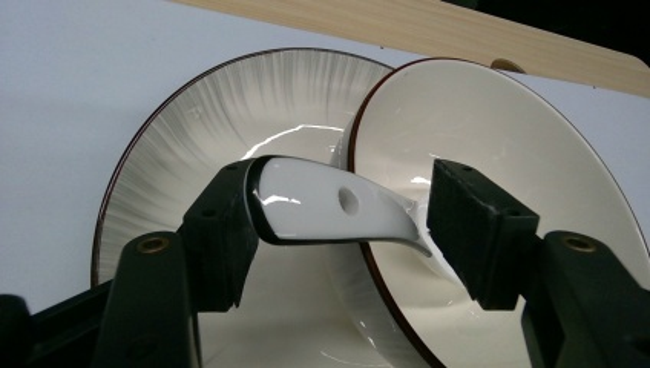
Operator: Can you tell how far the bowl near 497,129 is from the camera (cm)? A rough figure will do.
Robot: 14 cm
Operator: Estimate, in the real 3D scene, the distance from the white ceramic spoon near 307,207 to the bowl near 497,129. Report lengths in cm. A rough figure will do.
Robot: 11 cm
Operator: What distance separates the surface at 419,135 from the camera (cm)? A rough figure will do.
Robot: 14 cm
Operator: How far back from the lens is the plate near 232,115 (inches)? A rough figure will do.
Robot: 6 in
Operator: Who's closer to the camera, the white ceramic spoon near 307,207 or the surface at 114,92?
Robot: the white ceramic spoon near 307,207
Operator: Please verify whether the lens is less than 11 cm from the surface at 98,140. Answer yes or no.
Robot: no
